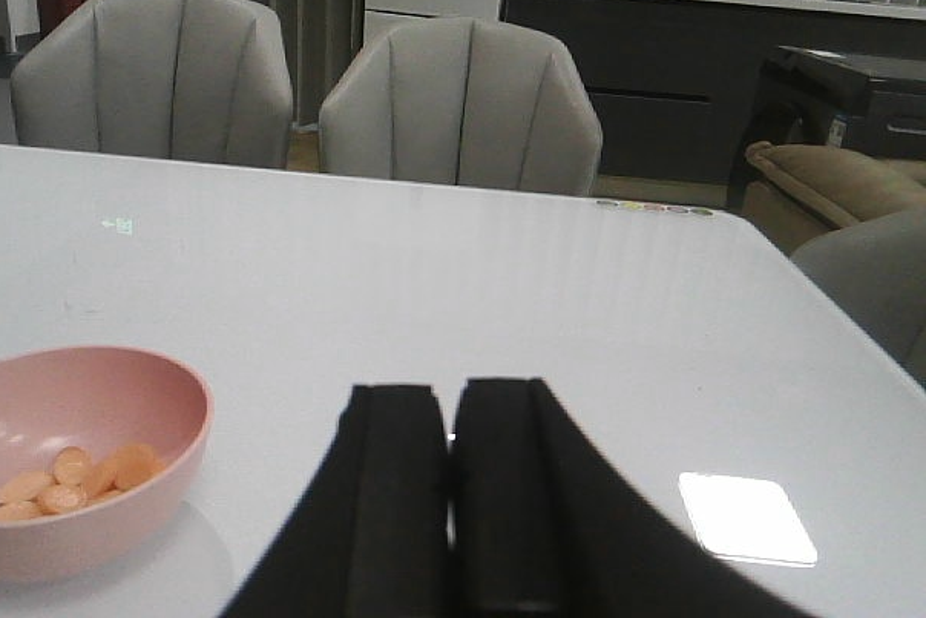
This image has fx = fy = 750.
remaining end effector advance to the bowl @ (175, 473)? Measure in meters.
About 0.158 metres.
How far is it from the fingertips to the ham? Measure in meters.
About 0.319 metres.
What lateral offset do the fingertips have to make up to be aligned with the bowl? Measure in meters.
Left by 0.109 metres.
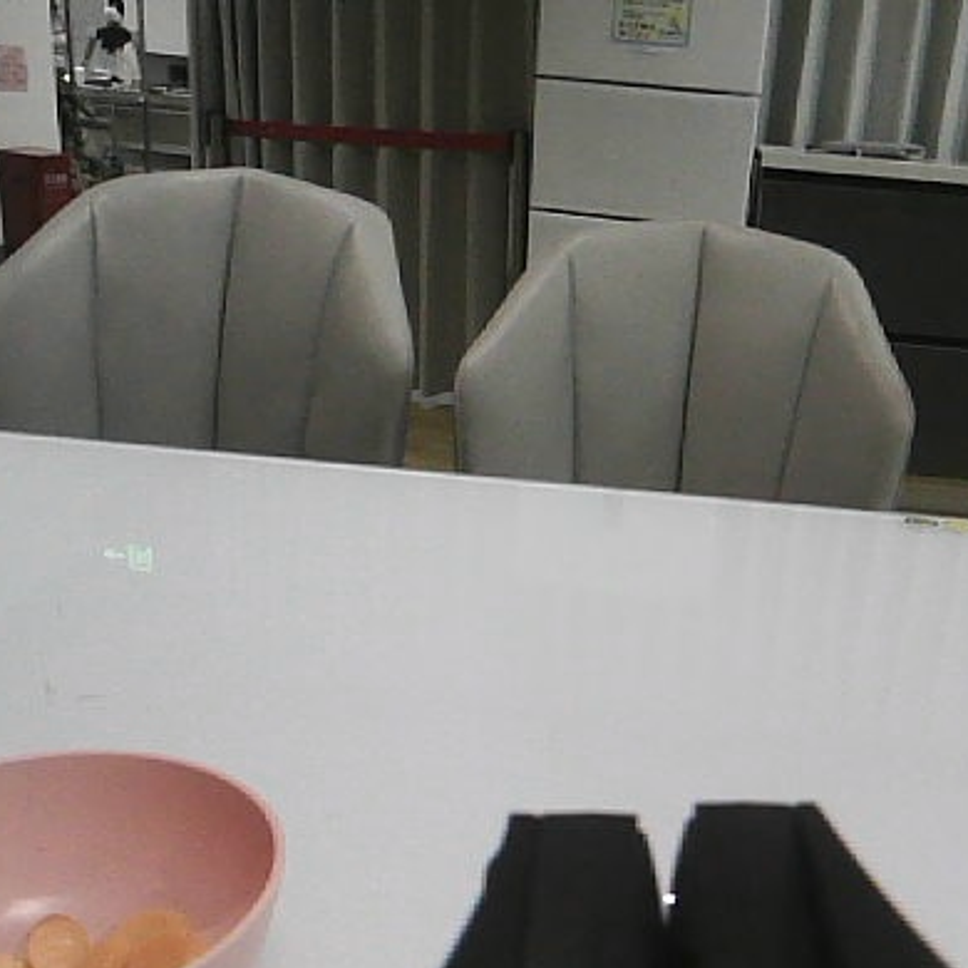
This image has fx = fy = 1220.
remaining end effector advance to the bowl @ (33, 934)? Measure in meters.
About 0.210 metres.
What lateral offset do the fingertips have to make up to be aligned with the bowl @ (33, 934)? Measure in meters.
Left by 0.186 metres.
